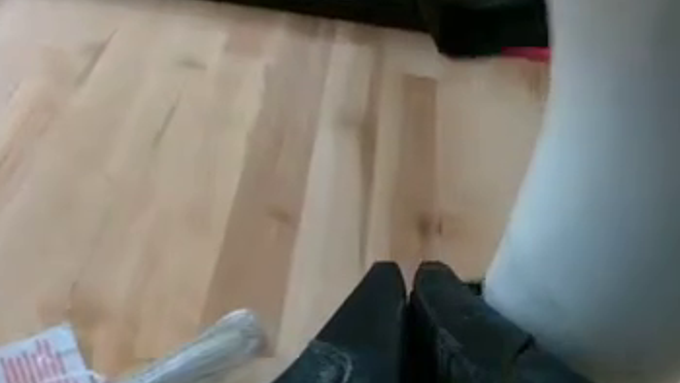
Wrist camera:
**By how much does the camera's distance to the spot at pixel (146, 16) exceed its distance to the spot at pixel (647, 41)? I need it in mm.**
about 458 millimeters

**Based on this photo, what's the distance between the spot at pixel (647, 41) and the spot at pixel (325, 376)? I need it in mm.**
about 58 millimeters

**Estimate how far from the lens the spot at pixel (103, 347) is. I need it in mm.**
about 335 millimeters

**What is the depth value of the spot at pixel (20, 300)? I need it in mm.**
about 348 millimeters

